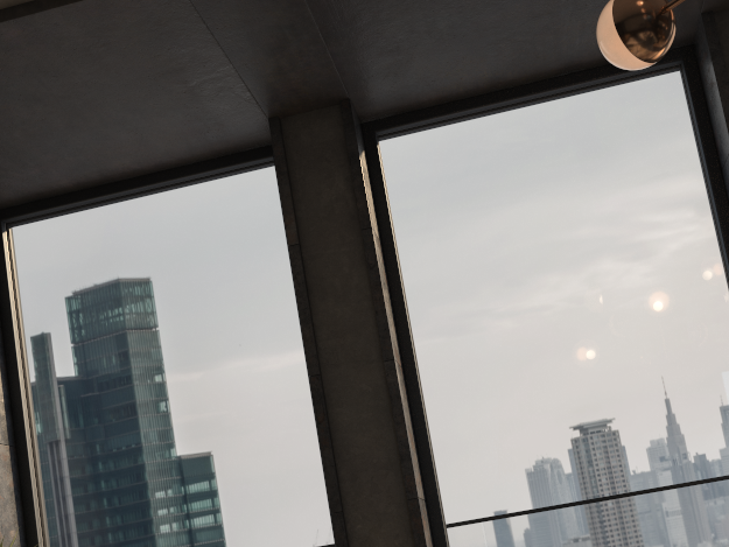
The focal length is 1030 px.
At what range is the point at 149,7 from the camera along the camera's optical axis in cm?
385

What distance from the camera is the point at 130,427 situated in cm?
486

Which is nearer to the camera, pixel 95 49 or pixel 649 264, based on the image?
pixel 95 49

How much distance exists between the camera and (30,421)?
4.96m

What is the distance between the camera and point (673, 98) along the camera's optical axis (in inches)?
189

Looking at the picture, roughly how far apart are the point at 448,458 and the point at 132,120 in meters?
2.02

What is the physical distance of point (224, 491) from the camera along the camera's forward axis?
4.69m

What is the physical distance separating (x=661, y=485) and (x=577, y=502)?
363 mm

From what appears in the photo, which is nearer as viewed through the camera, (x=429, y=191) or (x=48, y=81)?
(x=48, y=81)

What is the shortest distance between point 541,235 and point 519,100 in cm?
64

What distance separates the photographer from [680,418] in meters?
4.41

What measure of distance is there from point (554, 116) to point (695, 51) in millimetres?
663

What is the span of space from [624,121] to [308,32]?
1.55 meters

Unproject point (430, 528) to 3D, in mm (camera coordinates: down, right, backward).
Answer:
(1119, 294, -4434)

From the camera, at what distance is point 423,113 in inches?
195

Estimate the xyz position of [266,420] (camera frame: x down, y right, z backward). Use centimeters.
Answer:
(68, -46, -474)

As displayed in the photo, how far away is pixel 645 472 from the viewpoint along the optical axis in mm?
4371

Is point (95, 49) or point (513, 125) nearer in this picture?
point (95, 49)

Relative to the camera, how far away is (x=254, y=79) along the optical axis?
176 inches

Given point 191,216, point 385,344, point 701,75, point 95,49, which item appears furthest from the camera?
point 191,216

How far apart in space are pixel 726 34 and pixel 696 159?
521mm

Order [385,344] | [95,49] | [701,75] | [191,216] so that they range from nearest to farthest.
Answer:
[95,49], [385,344], [701,75], [191,216]

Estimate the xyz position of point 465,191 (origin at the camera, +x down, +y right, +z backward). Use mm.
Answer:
(-368, 468, -4859)
